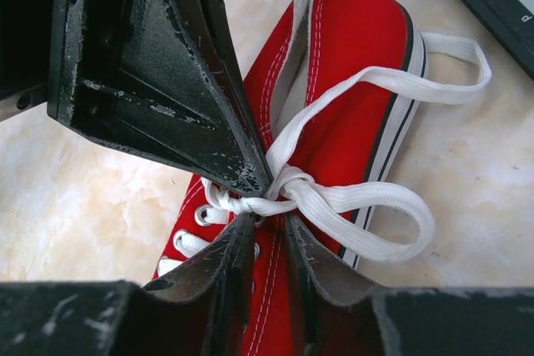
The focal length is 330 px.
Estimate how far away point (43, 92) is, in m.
0.107
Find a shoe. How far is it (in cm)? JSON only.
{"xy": [344, 51], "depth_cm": 13.6}
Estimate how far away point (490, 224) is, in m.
0.141
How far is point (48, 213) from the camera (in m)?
0.279
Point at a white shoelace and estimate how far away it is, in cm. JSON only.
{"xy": [322, 202], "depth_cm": 12.2}
